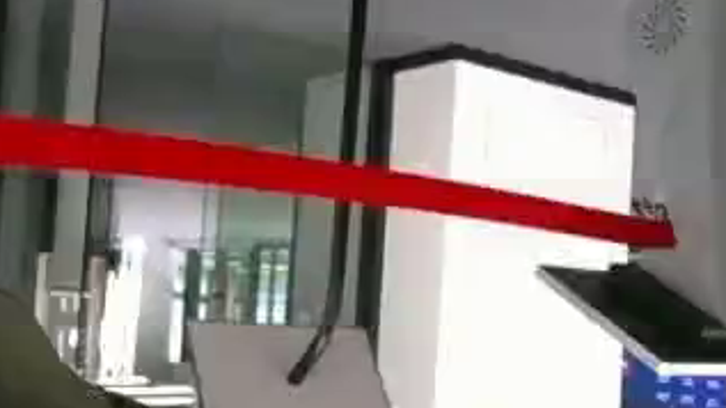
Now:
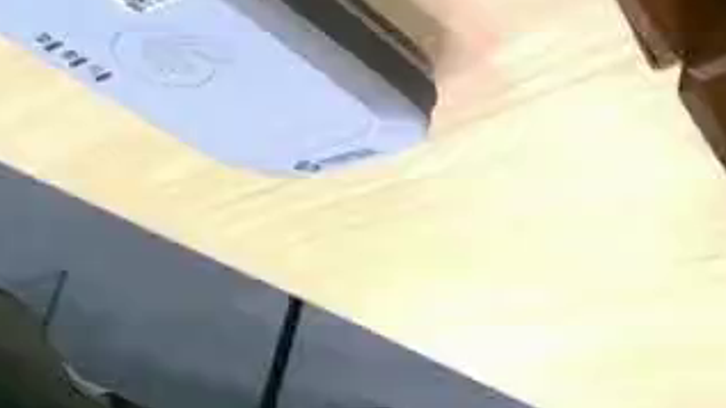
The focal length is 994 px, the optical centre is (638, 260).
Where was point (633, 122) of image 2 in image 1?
out of view
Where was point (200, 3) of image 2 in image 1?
out of view
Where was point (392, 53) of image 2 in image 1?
out of view
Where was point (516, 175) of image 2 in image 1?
out of view
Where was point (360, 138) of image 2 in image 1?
out of view
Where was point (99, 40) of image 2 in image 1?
out of view
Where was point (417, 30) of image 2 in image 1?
out of view
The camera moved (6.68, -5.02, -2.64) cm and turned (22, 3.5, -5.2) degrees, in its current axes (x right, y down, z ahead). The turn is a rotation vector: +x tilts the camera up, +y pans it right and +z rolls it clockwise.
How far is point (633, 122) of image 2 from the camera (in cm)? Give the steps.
In image 1: out of view, so can't triangulate
Estimated depth ≈ 34.5 cm
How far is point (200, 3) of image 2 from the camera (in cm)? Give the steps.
In image 1: out of view, so can't triangulate
Estimated depth ≈ 26.8 cm
